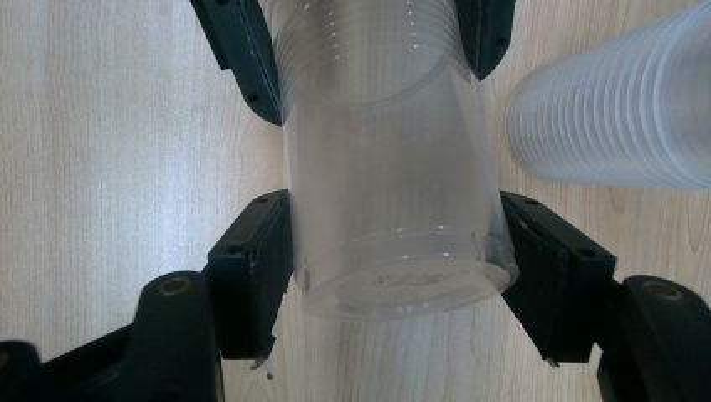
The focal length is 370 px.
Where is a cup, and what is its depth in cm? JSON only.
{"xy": [403, 250], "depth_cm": 6.8}
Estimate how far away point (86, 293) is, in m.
0.184
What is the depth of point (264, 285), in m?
0.074
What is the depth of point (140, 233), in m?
0.186
